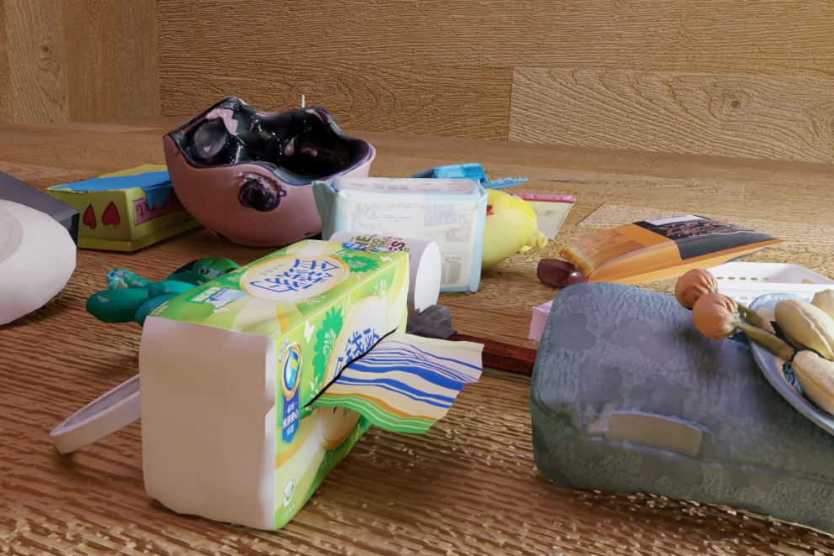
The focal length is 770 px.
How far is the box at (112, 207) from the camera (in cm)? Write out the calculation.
Edges: (45, 189), (197, 225)
Physical span ~ 20.2 cm
Apparent span = sqrt((197 - 45)**2 + (225 - 189)**2) = 156 px
Depth = focal length * physical span / apparent span = 770 * 20.2 / 156 = 99.7 cm
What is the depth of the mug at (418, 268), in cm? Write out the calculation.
Edges: (340, 231), (424, 309)
Physical span ~ 10.4 cm
Apparent span = sqrt((424 - 340)**2 + (309 - 231)**2) = 115 px
Depth = focal length * physical span / apparent span = 770 * 10.4 / 115 = 69.6 cm
